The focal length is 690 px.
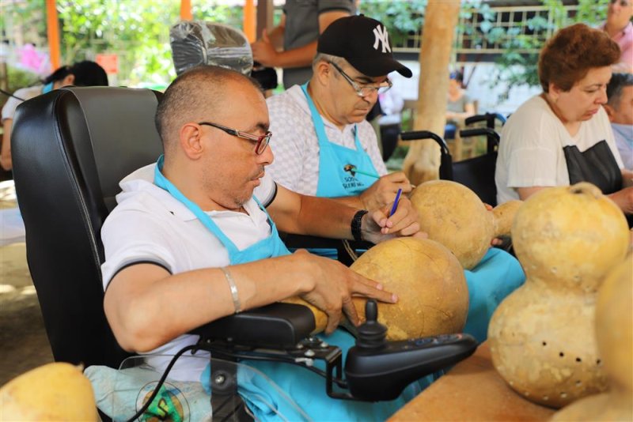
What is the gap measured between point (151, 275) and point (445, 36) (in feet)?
17.3

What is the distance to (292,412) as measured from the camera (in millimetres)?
1315

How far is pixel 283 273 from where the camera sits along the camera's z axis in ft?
4.57

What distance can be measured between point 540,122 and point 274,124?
124 cm

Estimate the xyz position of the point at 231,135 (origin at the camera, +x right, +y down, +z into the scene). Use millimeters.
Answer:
(-200, -178, 1631)

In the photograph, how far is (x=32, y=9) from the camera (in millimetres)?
7859

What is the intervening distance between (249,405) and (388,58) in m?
1.53

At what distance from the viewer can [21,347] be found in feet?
11.6

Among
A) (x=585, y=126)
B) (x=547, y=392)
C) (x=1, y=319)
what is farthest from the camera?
(x=1, y=319)

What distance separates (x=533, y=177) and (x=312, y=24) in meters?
1.54

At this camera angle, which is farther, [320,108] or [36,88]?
[36,88]

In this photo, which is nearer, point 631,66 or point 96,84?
point 96,84

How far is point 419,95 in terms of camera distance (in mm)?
6461

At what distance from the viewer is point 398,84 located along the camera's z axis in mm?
9594

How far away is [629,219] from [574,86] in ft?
2.08

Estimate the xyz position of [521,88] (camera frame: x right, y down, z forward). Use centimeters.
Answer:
(262, -157, 889)

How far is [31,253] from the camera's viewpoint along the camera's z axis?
178 cm

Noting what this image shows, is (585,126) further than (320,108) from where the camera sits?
Yes

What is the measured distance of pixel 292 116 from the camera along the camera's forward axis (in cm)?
251

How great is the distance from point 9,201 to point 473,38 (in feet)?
20.3

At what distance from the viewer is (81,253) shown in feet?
5.42

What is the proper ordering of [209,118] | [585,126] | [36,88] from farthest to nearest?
[36,88], [585,126], [209,118]

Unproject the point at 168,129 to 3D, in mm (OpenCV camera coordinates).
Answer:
(-358, -196, 1671)
